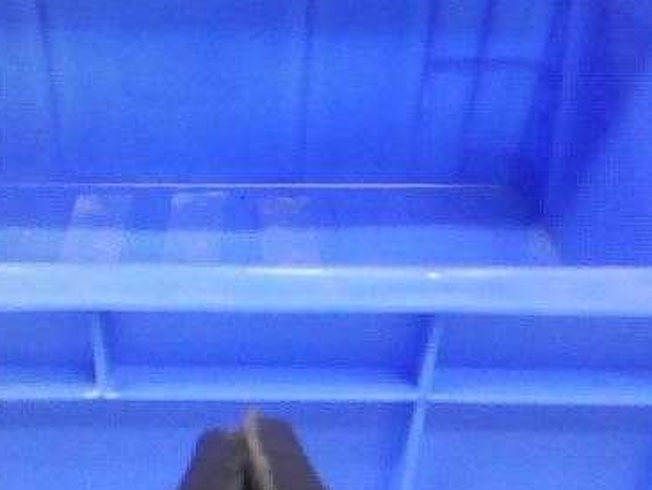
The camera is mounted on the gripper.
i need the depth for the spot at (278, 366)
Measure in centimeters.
17.7 cm
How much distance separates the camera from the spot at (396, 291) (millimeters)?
167 mm
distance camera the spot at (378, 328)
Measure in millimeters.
172 mm
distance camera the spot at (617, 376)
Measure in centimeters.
18.4 cm
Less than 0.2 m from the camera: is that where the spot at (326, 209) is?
no
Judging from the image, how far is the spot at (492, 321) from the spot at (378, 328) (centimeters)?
2.2 cm
